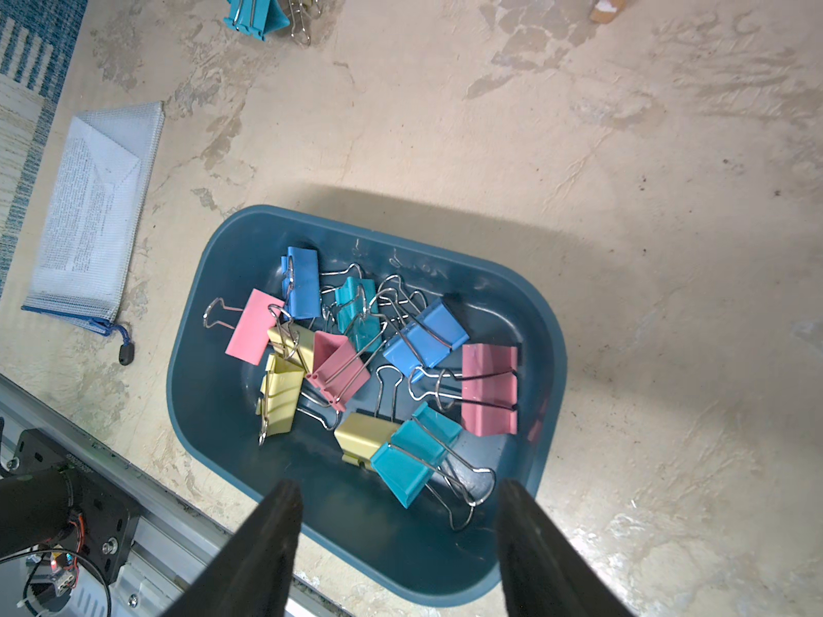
Prompt: How far in front of the tool tip does the dark teal storage box at (556, 347) sit along the approach axis, ignoring sideways offset?
Response: 3.0 in

Prompt: For the dark teal storage box at (556, 347), what's the left/right correction for the gripper?
Response: right: 2.9 in

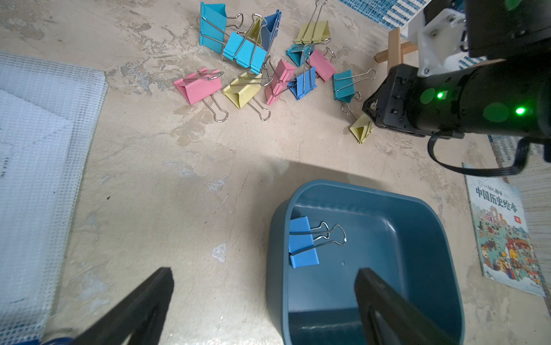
Prompt: How far in front of the tool tip does the yellow binder clip at (362, 130) sit along the approach axis, ignoring sideways offset?
Response: 10.6 in

Prompt: For the yellow binder clip at (362, 130), what's the left/right correction for the gripper?
Response: right: 6.6 in

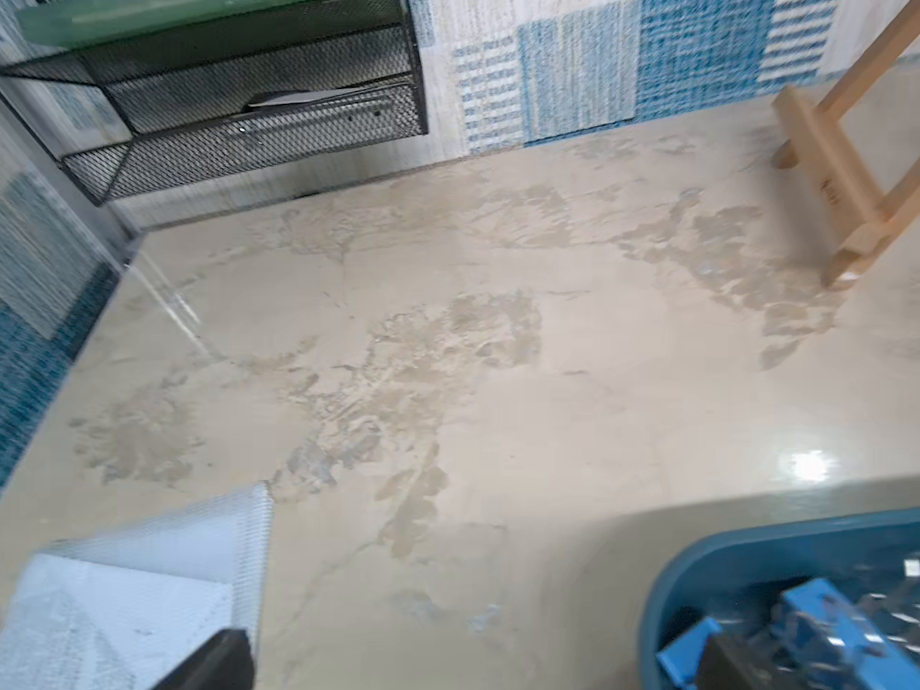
Prompt: How far in front of the tool tip does the printed sheet at (117, 635) sit along the approach axis, ignoring sideways offset?
Response: 4.5 in

Prompt: For the printed sheet at (117, 635), what's the left/right correction for the gripper?
Response: left: 8.0 in

